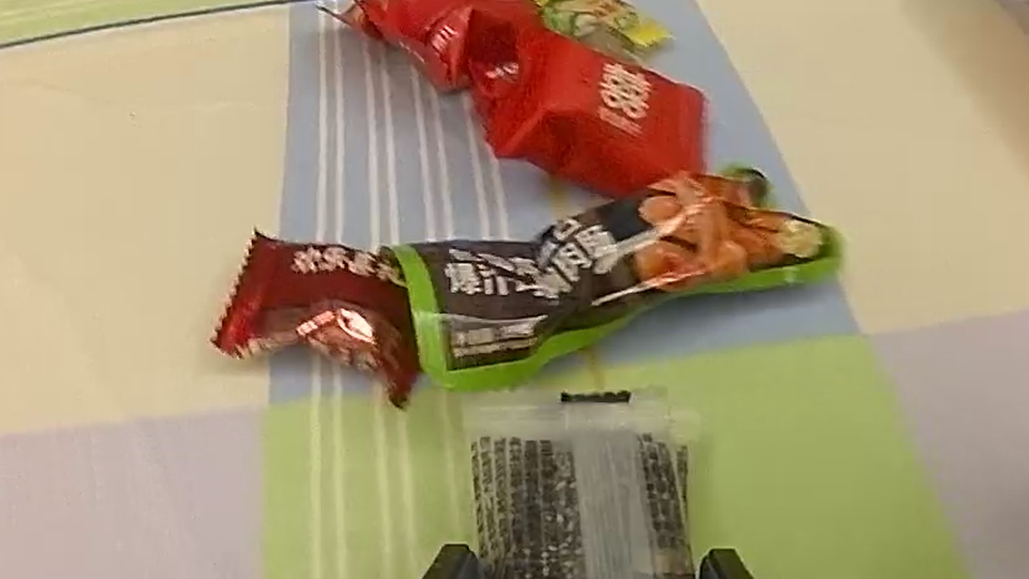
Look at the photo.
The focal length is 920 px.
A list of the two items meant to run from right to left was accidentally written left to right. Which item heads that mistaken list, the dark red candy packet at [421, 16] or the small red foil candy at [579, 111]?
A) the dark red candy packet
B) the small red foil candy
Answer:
A
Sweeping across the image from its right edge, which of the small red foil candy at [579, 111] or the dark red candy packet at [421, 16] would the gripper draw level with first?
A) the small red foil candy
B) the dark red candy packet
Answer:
A
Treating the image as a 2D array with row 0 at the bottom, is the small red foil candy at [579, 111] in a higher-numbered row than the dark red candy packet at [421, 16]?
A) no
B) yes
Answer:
A
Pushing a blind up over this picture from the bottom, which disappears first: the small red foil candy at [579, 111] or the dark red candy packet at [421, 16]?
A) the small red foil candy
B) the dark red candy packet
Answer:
A
